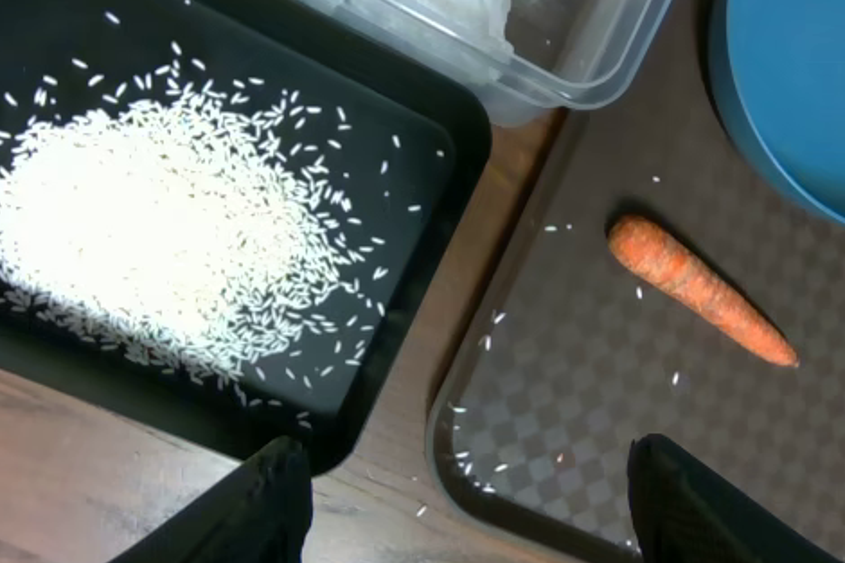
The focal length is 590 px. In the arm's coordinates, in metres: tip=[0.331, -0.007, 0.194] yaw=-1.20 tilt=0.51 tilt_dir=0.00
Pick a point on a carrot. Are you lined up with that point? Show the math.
Carrot: at (646, 249)
Where the gripper would land: (382, 333)
Error right in the image: about 0.132 m
Error up in the image: about 0.043 m
Image right, in the arm's axes = (cos(yaw), sin(yaw)) = (cos(-1.20), sin(-1.20)) = (0.362, -0.932)
Image up, in the arm's axes = (-sin(yaw), cos(yaw)) = (0.932, 0.362)
Move = error right * image right + error up * image up = 0.132 * (0.362, -0.932) + 0.043 * (0.932, 0.362) = (0.088, -0.107) m
Target = tip + move = (0.331, -0.007) + (0.088, -0.107) = (0.419, -0.114) m
Distance to move = sqrt(0.088^2 + (-0.107)^2) = 0.139 m
Lined up (within 0.02 m)? 0.139 >= 0.02, so no
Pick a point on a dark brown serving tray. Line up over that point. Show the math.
Dark brown serving tray: at (565, 393)
Where the gripper would land: (382, 333)
Error right in the image: about 0.097 m
Error up in the image: about -0.033 m
Image right, in the arm's axes = (cos(yaw), sin(yaw)) = (cos(-1.20), sin(-1.20)) = (0.362, -0.932)
Image up, in the arm's axes = (-sin(yaw), cos(yaw)) = (0.932, 0.362)
Move = error right * image right + error up * image up = 0.097 * (0.362, -0.932) + (-0.033) * (0.932, 0.362) = (0.004, -0.102) m
Target = tip + move = (0.331, -0.007) + (0.004, -0.102) = (0.335, -0.109) m
Distance to move = sqrt(0.004^2 + (-0.102)^2) = 0.102 m
Already lined up (within 0.02 m)? 0.102 >= 0.02, so no
